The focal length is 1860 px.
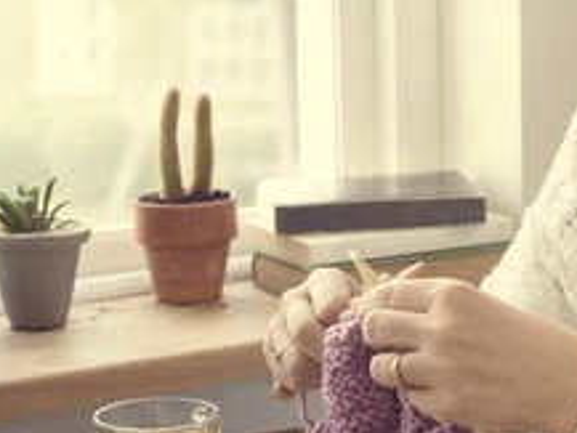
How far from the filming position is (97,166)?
2038 millimetres

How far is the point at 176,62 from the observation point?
2.06m

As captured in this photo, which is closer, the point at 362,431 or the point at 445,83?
the point at 362,431

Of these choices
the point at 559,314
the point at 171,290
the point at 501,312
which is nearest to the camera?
the point at 501,312

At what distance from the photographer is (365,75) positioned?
2.14 metres

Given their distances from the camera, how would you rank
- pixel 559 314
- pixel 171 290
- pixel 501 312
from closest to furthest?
1. pixel 501 312
2. pixel 559 314
3. pixel 171 290

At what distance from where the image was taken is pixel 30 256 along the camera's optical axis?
1820 mm

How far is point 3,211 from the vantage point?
72.0 inches

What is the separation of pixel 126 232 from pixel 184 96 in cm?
16

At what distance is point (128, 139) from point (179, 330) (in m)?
0.28

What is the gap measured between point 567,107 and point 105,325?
0.55 m

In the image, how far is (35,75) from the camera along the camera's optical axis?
199 centimetres

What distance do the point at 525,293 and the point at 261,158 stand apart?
0.60 meters

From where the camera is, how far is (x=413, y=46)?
212 cm

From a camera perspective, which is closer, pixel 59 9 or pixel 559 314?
pixel 559 314

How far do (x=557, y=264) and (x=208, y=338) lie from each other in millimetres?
392

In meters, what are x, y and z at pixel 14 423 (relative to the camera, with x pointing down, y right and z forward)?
(0.20, -0.26, 1.77)

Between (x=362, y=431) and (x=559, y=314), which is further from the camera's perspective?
(x=559, y=314)

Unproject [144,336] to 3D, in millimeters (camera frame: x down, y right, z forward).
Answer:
(118, -141, 1840)

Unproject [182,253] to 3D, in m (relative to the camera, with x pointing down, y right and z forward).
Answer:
(0.04, -0.11, 1.92)

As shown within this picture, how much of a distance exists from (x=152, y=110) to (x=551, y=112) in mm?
437

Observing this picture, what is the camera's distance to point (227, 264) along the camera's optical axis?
2.02 meters

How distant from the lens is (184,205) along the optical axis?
74.6 inches
